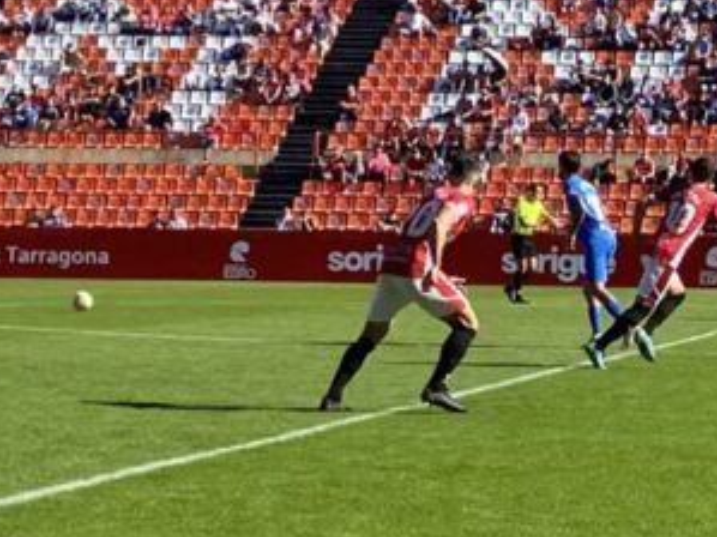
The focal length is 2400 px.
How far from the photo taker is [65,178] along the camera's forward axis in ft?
191

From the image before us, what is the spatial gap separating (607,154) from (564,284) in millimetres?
5949

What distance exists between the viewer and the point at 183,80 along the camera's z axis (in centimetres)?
6133

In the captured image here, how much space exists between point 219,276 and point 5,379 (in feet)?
101

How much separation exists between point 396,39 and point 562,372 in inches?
1537

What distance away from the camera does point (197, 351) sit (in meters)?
26.1

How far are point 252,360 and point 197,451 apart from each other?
9.20 metres

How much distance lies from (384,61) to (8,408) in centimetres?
4284

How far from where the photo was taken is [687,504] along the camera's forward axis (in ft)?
42.1

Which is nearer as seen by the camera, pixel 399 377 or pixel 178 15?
pixel 399 377

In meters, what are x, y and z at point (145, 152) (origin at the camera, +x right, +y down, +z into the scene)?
(-5.23, -2.85, 59.06)

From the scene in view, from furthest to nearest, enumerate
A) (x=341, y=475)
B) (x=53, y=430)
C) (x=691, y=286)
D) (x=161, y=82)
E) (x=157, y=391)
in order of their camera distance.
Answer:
(x=161, y=82), (x=691, y=286), (x=157, y=391), (x=53, y=430), (x=341, y=475)

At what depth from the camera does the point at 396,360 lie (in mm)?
24633

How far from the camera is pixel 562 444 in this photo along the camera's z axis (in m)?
16.0

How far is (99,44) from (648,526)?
5222 cm

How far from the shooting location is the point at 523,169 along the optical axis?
5575 centimetres

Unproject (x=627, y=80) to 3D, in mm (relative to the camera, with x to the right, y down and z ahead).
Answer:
(6557, -4597, 58250)

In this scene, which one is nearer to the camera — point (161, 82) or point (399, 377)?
point (399, 377)

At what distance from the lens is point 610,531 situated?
38.9 feet

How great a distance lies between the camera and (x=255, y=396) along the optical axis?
20066mm

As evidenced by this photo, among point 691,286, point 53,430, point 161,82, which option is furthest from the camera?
point 161,82

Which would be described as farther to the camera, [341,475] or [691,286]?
[691,286]

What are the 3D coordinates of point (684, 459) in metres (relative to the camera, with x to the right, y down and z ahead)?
(2.06, 1.20, 15.09)
